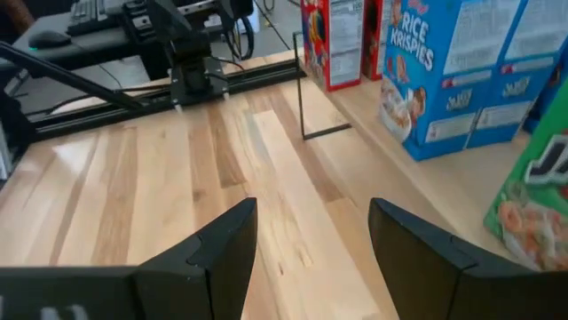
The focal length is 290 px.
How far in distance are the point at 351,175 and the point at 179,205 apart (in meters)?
0.258

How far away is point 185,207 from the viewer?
418mm

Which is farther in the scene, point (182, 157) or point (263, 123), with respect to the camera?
point (263, 123)

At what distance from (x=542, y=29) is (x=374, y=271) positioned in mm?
255

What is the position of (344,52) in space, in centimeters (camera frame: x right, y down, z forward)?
(6.1, -11.4, 30.0)

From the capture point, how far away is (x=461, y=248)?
6.6 cm

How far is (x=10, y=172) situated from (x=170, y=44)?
38.0 centimetres

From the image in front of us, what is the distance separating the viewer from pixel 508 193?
159mm

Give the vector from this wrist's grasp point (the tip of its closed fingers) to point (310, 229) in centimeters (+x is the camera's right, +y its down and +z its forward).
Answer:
(1.9, 6.8, 25.8)

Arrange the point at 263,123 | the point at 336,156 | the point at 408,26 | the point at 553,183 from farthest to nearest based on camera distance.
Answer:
1. the point at 263,123
2. the point at 336,156
3. the point at 408,26
4. the point at 553,183

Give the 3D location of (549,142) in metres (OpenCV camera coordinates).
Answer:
(0.121, -0.009, 0.131)

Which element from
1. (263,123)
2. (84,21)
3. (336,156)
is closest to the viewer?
(336,156)

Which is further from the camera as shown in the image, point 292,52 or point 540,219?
point 292,52

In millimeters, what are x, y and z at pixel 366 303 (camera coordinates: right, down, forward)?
(82, 145, 293)

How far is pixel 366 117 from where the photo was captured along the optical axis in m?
0.281

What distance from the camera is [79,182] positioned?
485 mm

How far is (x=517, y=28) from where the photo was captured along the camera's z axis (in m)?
0.168

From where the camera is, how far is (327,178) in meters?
0.432

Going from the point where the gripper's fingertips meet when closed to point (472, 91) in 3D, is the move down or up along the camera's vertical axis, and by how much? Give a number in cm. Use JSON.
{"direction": "up", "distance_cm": 6.6}

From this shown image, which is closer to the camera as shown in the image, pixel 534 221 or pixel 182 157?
pixel 534 221

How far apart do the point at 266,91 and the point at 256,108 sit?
75 mm

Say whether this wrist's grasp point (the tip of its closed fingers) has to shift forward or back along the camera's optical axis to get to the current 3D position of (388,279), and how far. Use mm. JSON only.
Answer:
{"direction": "back", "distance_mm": 20}

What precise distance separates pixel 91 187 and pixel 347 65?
0.446 metres

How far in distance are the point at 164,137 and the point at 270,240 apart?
33.0 centimetres

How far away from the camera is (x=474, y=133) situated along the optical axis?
0.219 meters

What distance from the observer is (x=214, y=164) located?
0.484 m

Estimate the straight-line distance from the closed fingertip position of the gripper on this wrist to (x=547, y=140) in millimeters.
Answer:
117
